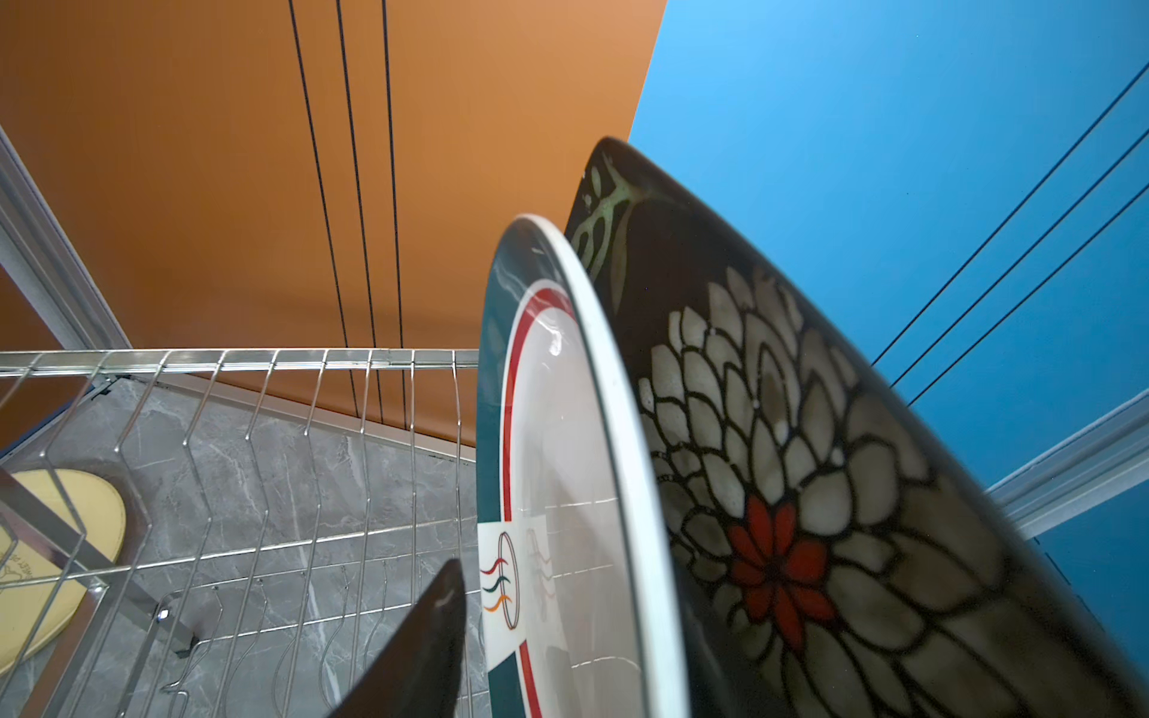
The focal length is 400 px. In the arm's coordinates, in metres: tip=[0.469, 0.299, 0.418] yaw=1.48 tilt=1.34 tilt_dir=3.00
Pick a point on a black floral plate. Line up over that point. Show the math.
Black floral plate: pixel (887, 602)
Going straight down, the gripper lands at: (556, 577)
Offset right in the picture ≈ 0.050 m
Offset up in the picture ≈ -0.015 m
Picture right, in the arm's axes = (cos(yaw), sin(yaw)) = (cos(1.48), sin(1.48)) = (0.091, 0.996)
Picture up, in the arm's axes = (-sin(yaw), cos(yaw)) = (-0.996, 0.091)
Move = offset right × picture right + offset up × picture up = 0.050 × (0.091, 0.996) + (-0.015) × (-0.996, 0.091) = (0.019, 0.048) m
New position = tip + move = (0.469, 0.299) + (0.019, 0.048) = (0.488, 0.347) m
Distance to move = √(0.019² + 0.048²) = 0.052 m
Lined up to begin with (within 0.02 m)? 0.052 ≥ 0.02, so no
